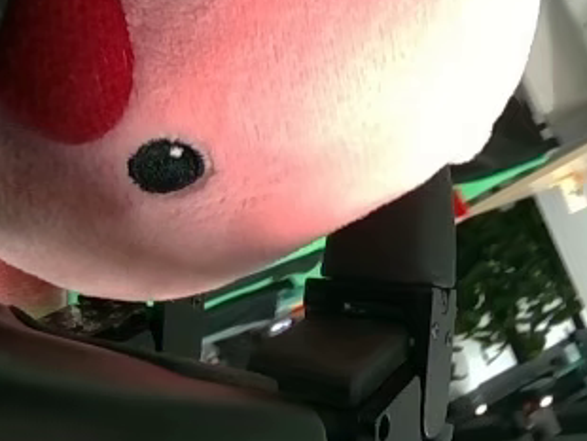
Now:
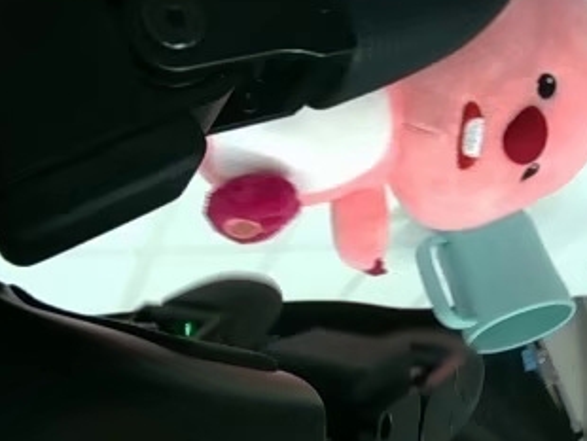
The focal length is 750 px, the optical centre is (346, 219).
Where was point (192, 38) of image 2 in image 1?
on the gripper
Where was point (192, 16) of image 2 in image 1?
on the gripper
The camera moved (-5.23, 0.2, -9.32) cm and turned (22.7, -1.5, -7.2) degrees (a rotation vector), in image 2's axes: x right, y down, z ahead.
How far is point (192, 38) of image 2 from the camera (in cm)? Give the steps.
In image 1: it moves with the camera, so can't triangulate
Depth ≈ 8.1 cm
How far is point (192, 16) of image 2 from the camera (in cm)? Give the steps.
In image 1: it moves with the camera, so can't triangulate
Depth ≈ 8.2 cm
